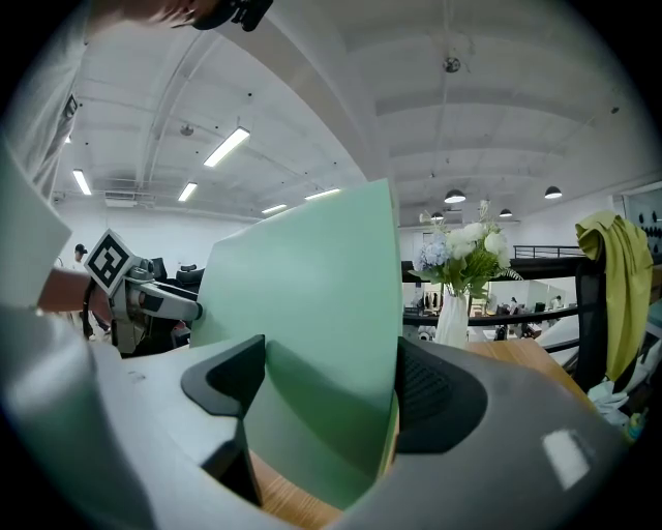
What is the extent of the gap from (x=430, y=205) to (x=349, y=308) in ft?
22.532

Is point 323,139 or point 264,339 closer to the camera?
point 264,339

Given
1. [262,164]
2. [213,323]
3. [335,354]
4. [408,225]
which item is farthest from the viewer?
[408,225]

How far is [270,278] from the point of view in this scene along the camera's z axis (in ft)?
0.415

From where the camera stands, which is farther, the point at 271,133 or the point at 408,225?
the point at 408,225

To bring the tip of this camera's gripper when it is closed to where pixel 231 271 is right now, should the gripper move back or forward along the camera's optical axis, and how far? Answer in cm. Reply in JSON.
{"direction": "forward", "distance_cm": 5.2}

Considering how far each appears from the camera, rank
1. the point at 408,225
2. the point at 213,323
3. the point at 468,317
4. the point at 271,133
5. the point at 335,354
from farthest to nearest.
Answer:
the point at 408,225
the point at 271,133
the point at 468,317
the point at 213,323
the point at 335,354

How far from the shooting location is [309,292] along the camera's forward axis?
10.8 centimetres

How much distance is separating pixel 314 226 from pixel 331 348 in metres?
0.091

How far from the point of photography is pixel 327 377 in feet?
0.277

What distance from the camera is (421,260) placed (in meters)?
0.306

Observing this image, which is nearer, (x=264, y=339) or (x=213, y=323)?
(x=264, y=339)

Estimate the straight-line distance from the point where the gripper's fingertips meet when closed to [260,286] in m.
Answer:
0.067

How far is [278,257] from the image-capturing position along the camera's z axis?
130 mm

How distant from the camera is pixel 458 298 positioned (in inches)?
10.58

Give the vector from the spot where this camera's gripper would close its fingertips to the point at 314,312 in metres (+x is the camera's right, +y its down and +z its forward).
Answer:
(-0.003, -0.019, -0.004)

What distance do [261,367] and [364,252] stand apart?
112mm

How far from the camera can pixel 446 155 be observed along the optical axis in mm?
2988

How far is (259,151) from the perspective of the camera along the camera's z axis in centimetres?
311.7

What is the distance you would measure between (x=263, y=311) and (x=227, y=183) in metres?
5.727

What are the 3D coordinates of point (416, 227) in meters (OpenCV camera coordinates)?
(3.840, -1.516, 6.353)

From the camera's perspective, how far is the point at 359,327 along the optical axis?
8.9cm

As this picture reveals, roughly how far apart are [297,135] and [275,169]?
55.37 inches

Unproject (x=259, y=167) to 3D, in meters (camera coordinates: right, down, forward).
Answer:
(-1.961, -2.599, 3.713)

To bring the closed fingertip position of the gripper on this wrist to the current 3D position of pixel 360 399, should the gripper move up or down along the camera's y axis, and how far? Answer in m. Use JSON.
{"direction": "down", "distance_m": 0.027}

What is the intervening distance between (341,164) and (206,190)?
451.1 centimetres

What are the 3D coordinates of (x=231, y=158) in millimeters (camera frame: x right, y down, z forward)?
(-2494, -2582, 3127)
